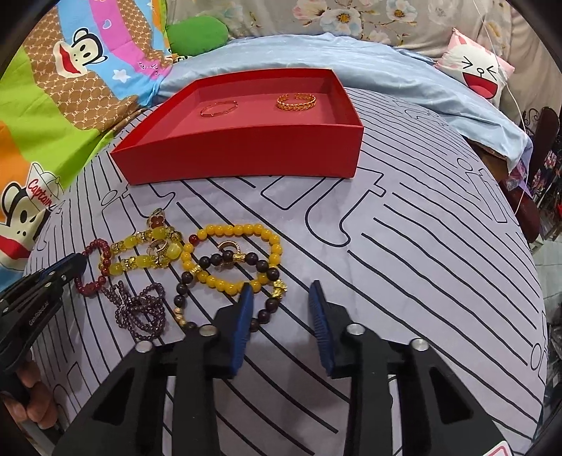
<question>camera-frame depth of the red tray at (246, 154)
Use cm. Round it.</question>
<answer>17cm</answer>
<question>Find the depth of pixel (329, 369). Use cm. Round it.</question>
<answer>6cm</answer>
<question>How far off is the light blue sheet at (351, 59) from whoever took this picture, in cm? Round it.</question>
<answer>42cm</answer>
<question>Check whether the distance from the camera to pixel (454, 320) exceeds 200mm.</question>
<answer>no</answer>
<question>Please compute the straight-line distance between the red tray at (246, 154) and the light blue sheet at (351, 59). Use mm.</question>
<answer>531mm</answer>
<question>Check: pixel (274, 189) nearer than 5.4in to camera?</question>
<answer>no</answer>
